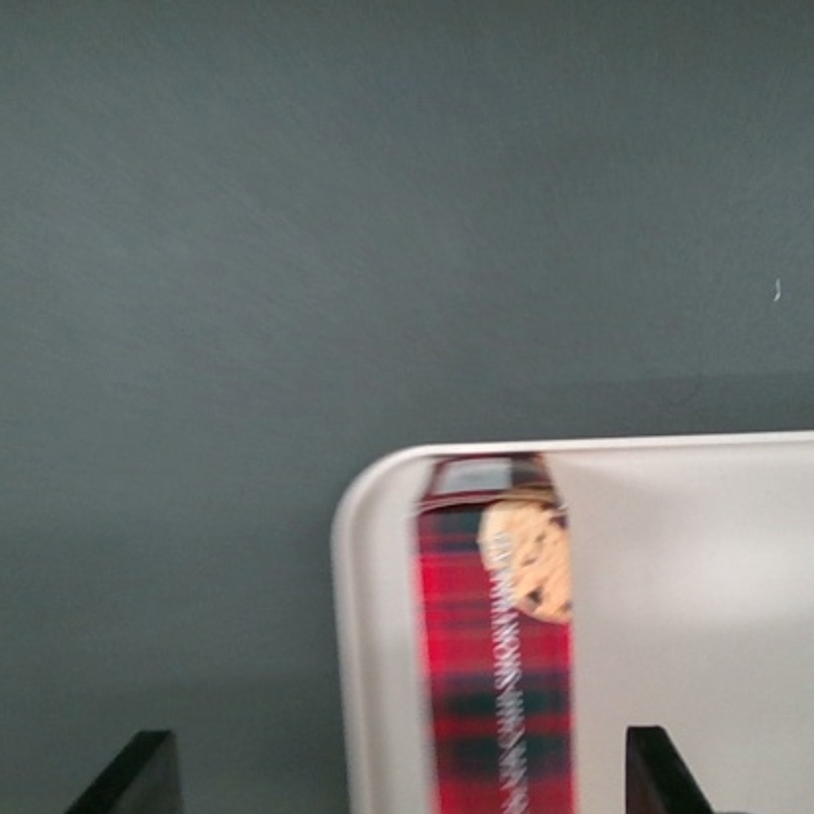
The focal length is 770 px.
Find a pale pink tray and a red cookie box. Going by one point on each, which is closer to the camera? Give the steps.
Pale pink tray: pixel (805, 597), depth ≈ 26.4 cm
Red cookie box: pixel (498, 735), depth ≈ 19.5 cm
Depths: 19.5 < 26.4
Closer to the camera: red cookie box
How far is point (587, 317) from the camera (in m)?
0.25
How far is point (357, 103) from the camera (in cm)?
24.4
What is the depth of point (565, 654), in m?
0.19
